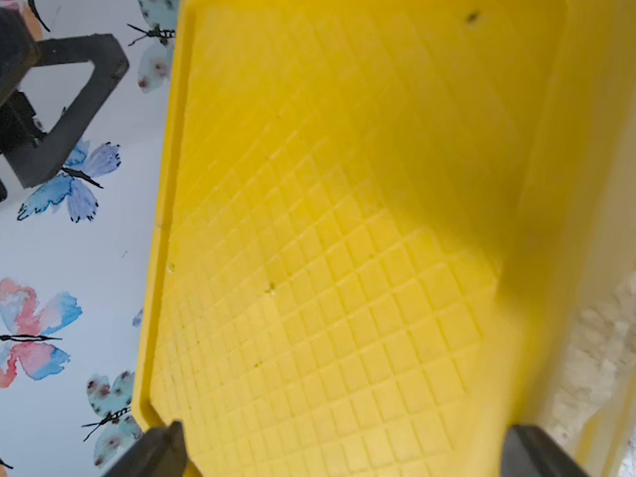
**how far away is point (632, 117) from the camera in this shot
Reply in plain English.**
Roughly 8.8 centimeters from the viewpoint.

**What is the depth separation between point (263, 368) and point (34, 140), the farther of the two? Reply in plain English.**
It's 3.2 centimeters deeper.

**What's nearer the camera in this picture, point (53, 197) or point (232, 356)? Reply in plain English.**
I'd say point (232, 356).

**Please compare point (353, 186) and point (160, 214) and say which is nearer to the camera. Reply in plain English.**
Point (353, 186), I think.

